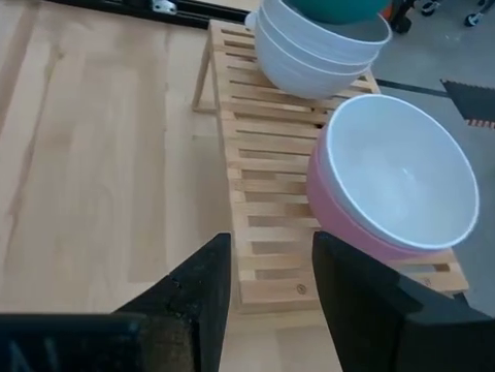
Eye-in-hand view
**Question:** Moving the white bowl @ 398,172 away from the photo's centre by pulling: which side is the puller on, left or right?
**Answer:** right

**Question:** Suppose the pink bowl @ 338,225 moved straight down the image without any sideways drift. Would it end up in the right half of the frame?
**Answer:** yes

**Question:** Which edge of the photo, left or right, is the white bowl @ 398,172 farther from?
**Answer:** left

